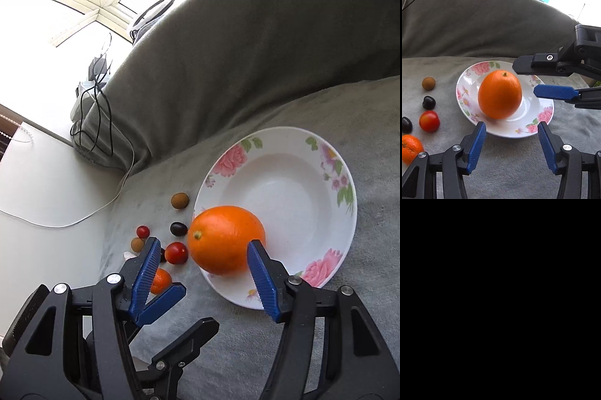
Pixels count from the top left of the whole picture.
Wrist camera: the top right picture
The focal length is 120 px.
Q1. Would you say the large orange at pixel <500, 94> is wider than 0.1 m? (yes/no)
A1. no

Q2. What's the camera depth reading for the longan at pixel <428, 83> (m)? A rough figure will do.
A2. 0.19 m

